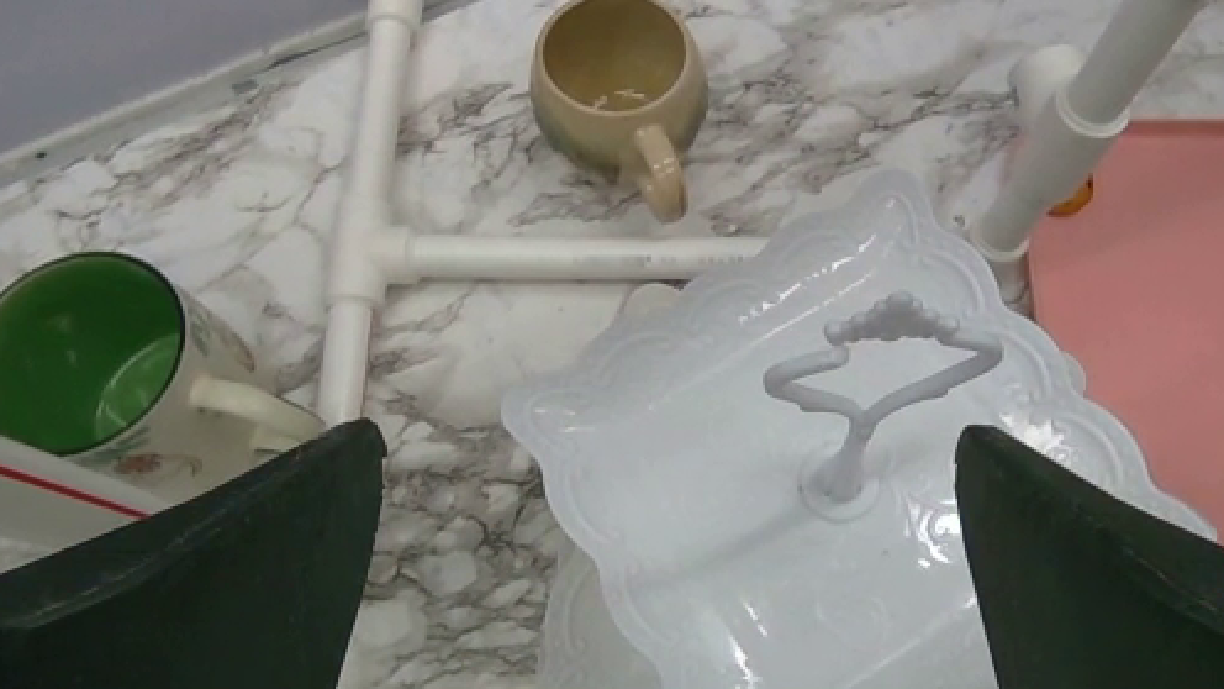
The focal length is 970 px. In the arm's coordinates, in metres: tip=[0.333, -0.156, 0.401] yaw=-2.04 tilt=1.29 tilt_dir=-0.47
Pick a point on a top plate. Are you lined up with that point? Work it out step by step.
Top plate: pixel (815, 645)
Spot straight below the gripper: (677, 580)
Error right in the image ≈ 0.038 m
Error up in the image ≈ -0.018 m
Image right, in the arm's axes = (cos(yaw), sin(yaw)) = (cos(-2.04), sin(-2.04)) = (-0.452, -0.892)
Image up, in the arm's axes = (-sin(yaw), cos(yaw)) = (0.892, -0.452)
Move = error right × image right + error up × image up = 0.038 × (-0.452, -0.892) + (-0.018) × (0.892, -0.452) = (-0.033, -0.026) m
Goal = tip + move = (0.333, -0.156) + (-0.033, -0.026) = (0.300, -0.182) m
Length of the move = √((-0.033)² + (-0.026)²) = 0.042 m
Lined up (within 0.02 m)? 0.042 ≥ 0.02, so no
